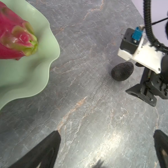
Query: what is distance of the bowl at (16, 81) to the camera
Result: 22.6cm from the camera.
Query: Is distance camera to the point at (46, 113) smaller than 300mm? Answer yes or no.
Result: yes
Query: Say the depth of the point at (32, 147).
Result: Its depth is about 20.3cm.
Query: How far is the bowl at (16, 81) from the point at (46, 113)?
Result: Around 8.4cm.
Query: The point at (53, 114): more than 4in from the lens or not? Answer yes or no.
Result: yes
